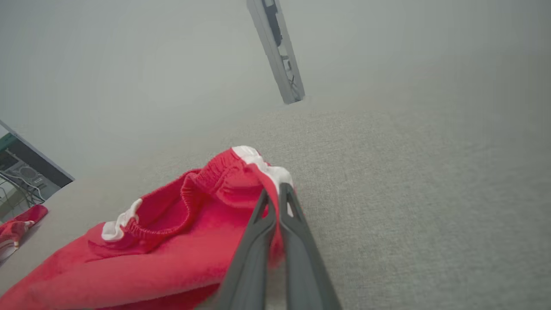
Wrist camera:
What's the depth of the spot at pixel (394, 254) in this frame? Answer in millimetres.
137 millimetres.

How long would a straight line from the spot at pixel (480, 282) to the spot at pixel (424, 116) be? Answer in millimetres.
167 millimetres.

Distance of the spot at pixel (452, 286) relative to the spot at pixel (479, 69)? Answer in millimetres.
285 millimetres.

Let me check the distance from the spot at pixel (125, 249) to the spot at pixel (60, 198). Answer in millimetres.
432 millimetres.

